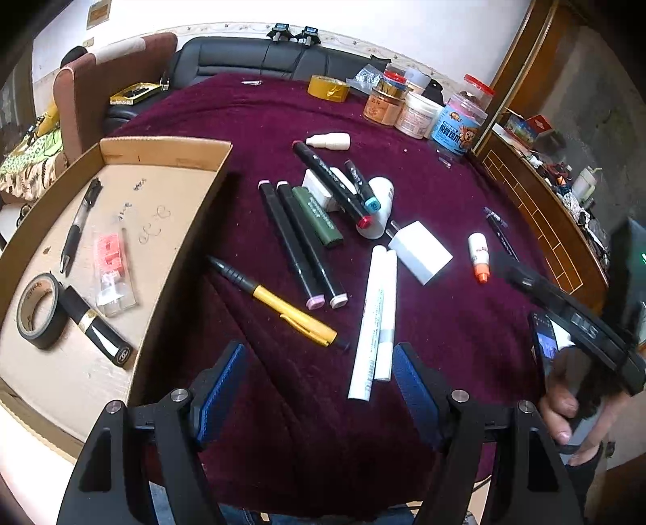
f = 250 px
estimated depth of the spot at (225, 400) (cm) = 8.2
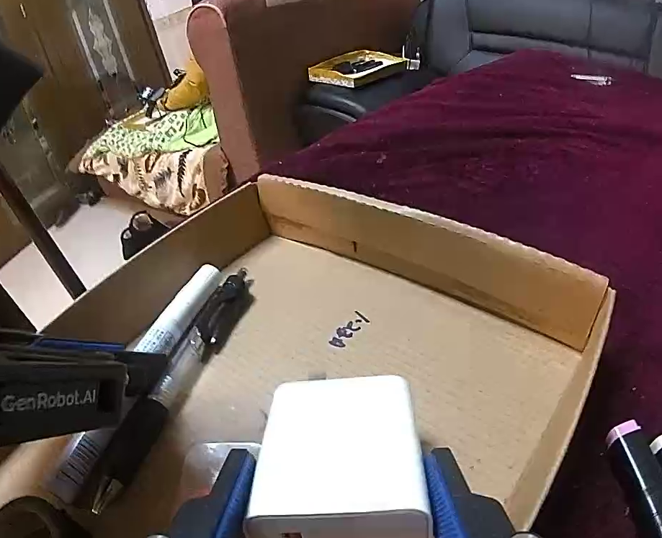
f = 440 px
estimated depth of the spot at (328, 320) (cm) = 20.3
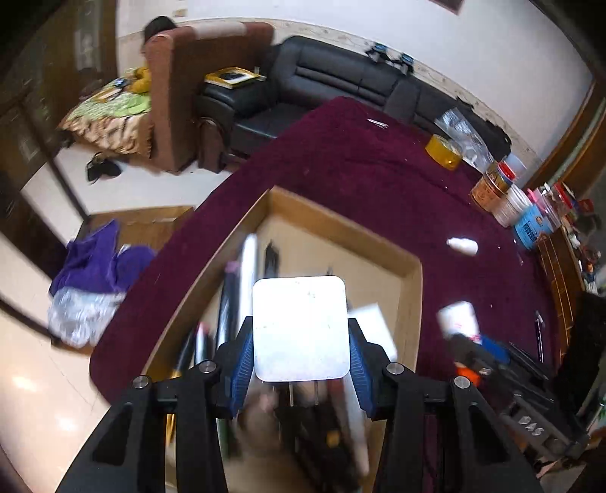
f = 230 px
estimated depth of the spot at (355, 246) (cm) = 27.4
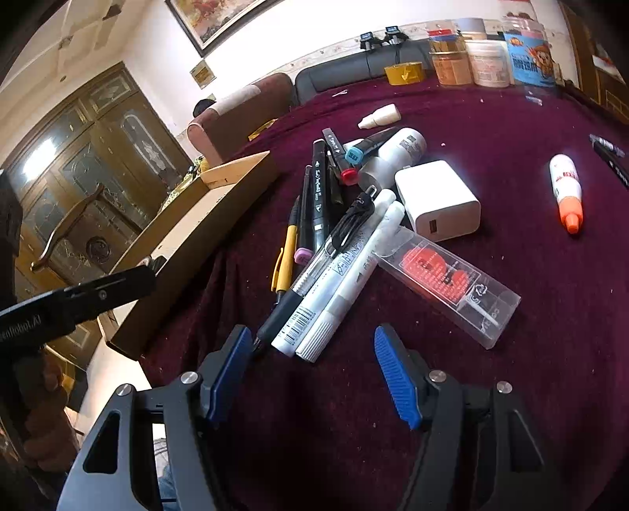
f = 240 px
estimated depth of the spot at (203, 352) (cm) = 15.2
